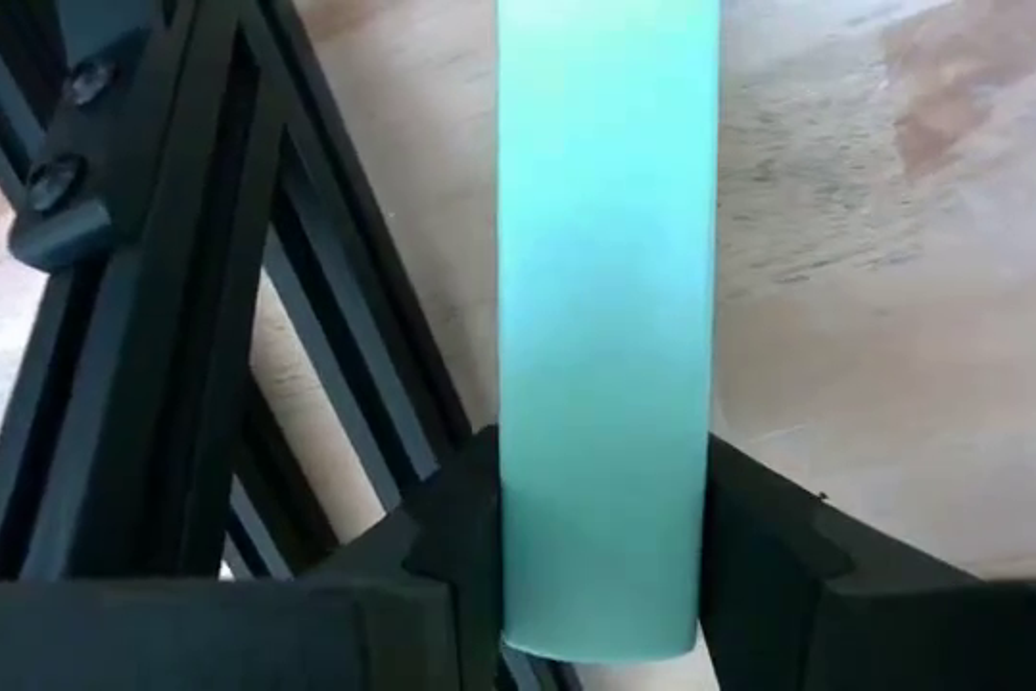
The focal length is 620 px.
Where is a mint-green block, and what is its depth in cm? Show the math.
Position in the image: (607, 60)
Edges: (501, 331), (710, 331)
Apparent size = 710 − 501 = 209 px
Real size ≈ 2.8 cm
Depth = focal length × real size / apparent size = 620 × 2.8 / 209 = 8.3 cm
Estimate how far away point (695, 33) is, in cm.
7.8
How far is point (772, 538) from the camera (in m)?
0.068
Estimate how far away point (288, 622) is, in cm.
3.5
